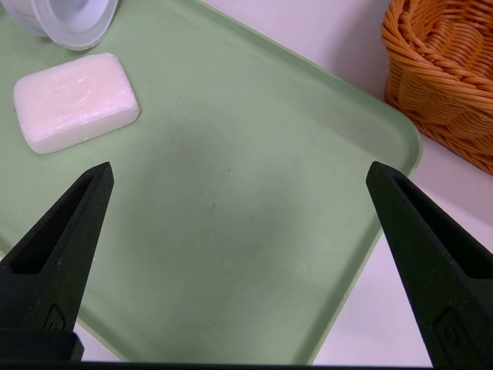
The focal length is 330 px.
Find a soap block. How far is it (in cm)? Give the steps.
Position in the image: (77, 99)
Opposite edges: (18, 121), (129, 82)
Size in pixels = √((129 - 18)² + (121 - 82)²) = 118 px
Actual size ≈ 8.5 cm
Depth = focal length × actual size / size in pixels = 330 × 8.5 / 118 = 23.8 cm
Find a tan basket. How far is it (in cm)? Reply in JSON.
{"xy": [454, 97], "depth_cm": 20.0}
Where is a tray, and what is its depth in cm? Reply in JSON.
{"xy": [238, 129], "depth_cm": 27.4}
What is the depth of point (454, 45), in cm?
30.0
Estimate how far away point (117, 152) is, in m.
0.263
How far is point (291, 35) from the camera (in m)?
0.315
